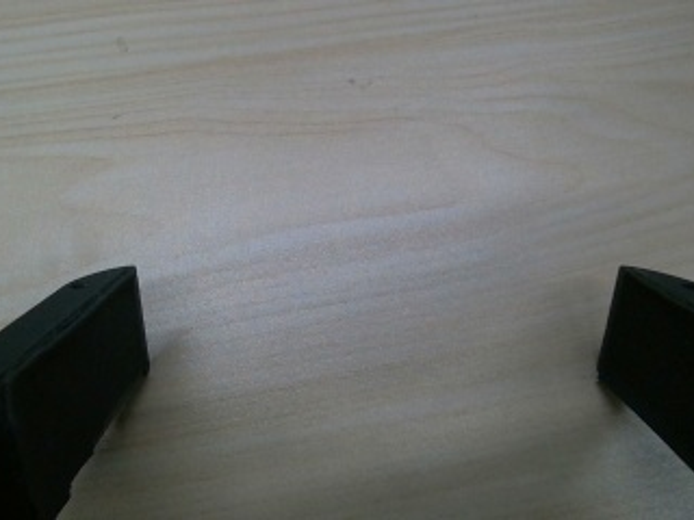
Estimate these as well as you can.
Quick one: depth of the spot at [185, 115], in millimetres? 125 millimetres
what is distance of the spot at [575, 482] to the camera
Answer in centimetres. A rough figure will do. 9 centimetres
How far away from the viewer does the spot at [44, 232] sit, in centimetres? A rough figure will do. 11 centimetres
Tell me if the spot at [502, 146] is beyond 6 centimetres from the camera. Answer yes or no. yes
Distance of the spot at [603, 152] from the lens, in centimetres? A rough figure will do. 12 centimetres
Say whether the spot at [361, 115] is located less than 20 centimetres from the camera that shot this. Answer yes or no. yes
